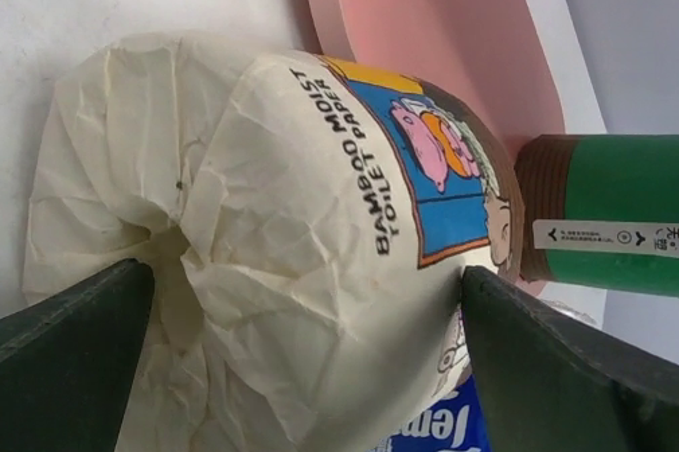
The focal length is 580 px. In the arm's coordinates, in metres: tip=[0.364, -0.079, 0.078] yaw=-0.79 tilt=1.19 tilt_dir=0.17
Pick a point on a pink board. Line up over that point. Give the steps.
Pink board: pixel (418, 6)
Spot straight below the gripper: (302, 275)
Gap right in the image: about 0.138 m
Gap up in the image: about 0.111 m
Image right, in the arm's axes = (cos(yaw), sin(yaw)) = (cos(-0.79), sin(-0.79)) = (0.704, -0.710)
Image up, in the arm's axes = (-sin(yaw), cos(yaw)) = (0.710, 0.704)
Move = gap right * image right + gap up * image up = 0.138 * (0.704, -0.710) + 0.111 * (0.710, 0.704) = (0.176, -0.020) m
New position = tip + move = (0.364, -0.079) + (0.176, -0.020) = (0.540, -0.099) m
Length of the move = sqrt(0.176^2 + (-0.020)^2) = 0.177 m
Already lined up (within 0.02 m)? 0.177 >= 0.02, so no
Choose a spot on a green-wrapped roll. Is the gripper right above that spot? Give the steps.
Green-wrapped roll: pixel (644, 202)
Spot straight below the gripper: (302, 275)
Gap right in the image: about 0.271 m
Gap up in the image: about 0.018 m
Image right, in the arm's axes = (cos(yaw), sin(yaw)) = (cos(-0.79), sin(-0.79)) = (0.704, -0.710)
Image up, in the arm's axes = (-sin(yaw), cos(yaw)) = (0.710, 0.704)
Move = gap right * image right + gap up * image up = 0.271 * (0.704, -0.710) + 0.018 * (0.710, 0.704) = (0.204, -0.180) m
New position = tip + move = (0.364, -0.079) + (0.204, -0.180) = (0.568, -0.259) m
Length of the move = sqrt(0.204^2 + (-0.180)^2) = 0.272 m
Lined up (within 0.02 m)? 0.272 >= 0.02, so no
